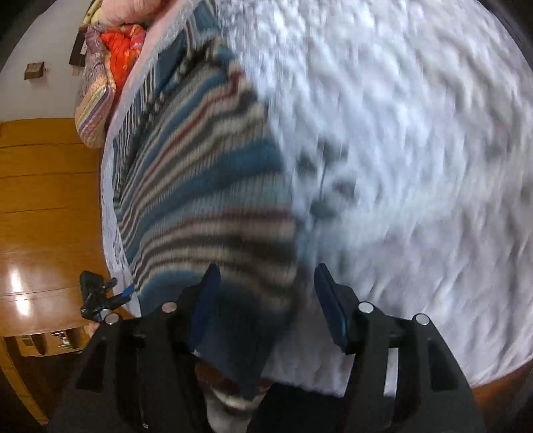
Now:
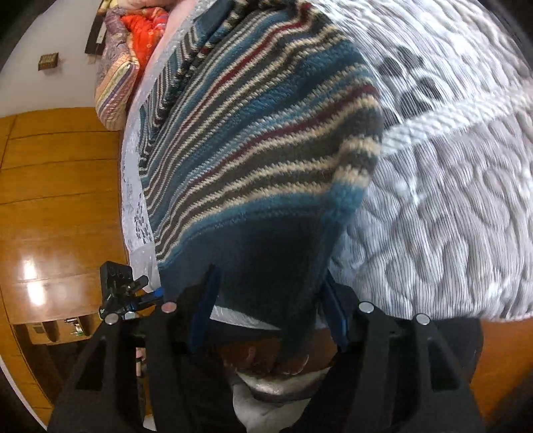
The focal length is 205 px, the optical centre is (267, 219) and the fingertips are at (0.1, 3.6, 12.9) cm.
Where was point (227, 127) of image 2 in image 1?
[175, 194]
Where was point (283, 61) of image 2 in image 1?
[212, 146]
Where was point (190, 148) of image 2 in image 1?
[150, 201]
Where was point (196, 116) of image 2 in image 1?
[153, 172]
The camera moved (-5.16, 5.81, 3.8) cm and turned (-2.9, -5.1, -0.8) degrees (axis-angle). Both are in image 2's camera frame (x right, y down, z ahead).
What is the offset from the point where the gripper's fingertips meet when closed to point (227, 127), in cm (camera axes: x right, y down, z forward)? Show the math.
Same point in image 1: (175, 194)
Lens distortion: too large to triangulate
Depth by eye ≈ 21.4 cm
Right of the camera ≈ -4.6 cm
Down from the camera ≈ -10.5 cm
From the fingertips = (right, down, depth) - fingertips = (-4.6, -10.5, 21.4) - (0.1, 3.6, 12.9) = (-4.7, -14.1, 8.5) cm
If I closed now, would that point be between the fingertips? no
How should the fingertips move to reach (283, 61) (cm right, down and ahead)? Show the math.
Same point in image 1: (212, 146)
Lens distortion: too large to triangulate
Depth by eye ≈ 14.6 cm
Right of the camera ≈ 1.5 cm
Down from the camera ≈ -14.5 cm
From the fingertips = (right, down, depth) - fingertips = (1.5, -14.5, 14.6) - (0.1, 3.6, 12.9) = (1.4, -18.1, 1.7) cm
If I closed now, would that point be between the fingertips? no
